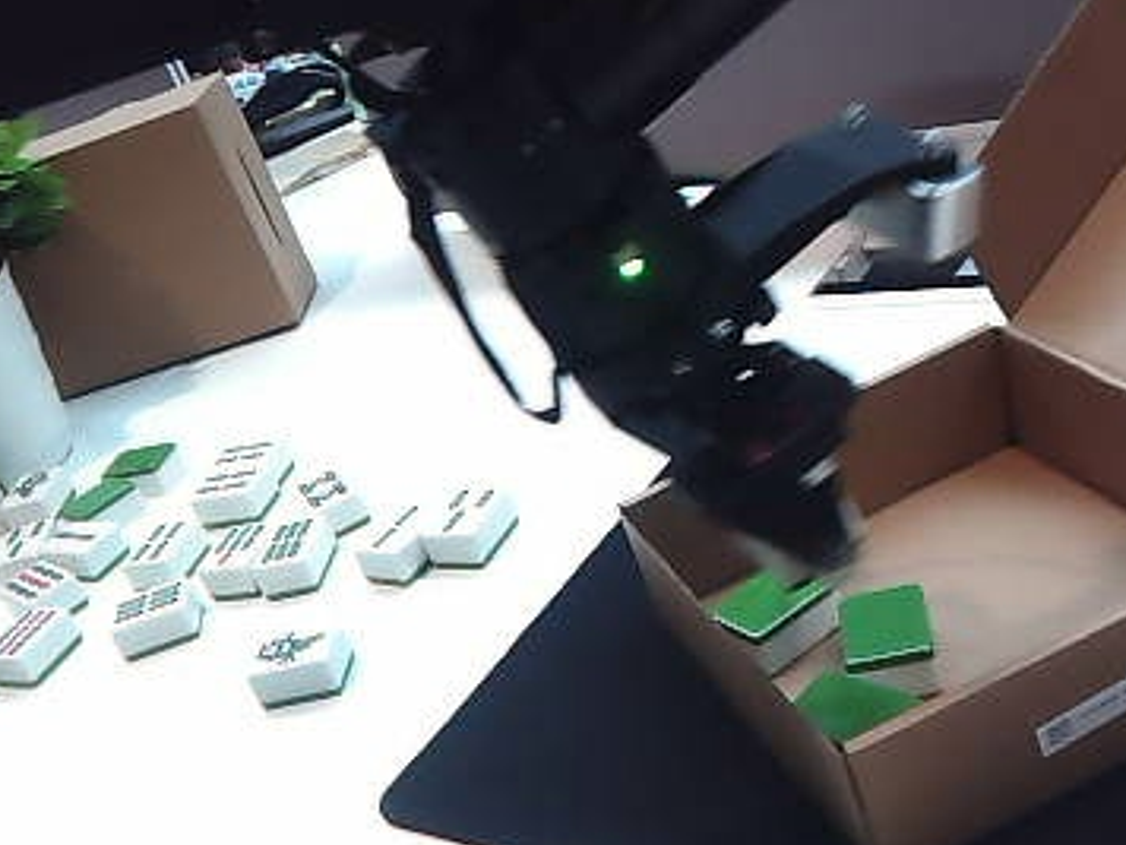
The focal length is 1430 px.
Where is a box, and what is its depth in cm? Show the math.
Position in the image: (178, 257)
Endpoints: (105, 116), (194, 353)
Size in pixels = √((194 − 105)² + (353 − 116)²) = 253 px
Actual size ≈ 18.1 cm
Distance = focal length × actual size ÷ size in pixels = 1430 × 18.1 ÷ 253 = 102.3 cm
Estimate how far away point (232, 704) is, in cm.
71.0
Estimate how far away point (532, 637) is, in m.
0.664
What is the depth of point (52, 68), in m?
0.348
